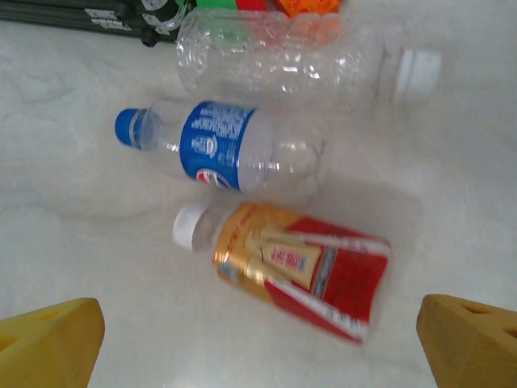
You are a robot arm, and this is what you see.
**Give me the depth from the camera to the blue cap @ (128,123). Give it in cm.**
23.1cm

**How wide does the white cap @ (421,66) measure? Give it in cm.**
2.2cm

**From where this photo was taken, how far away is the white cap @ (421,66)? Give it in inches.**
6.9in

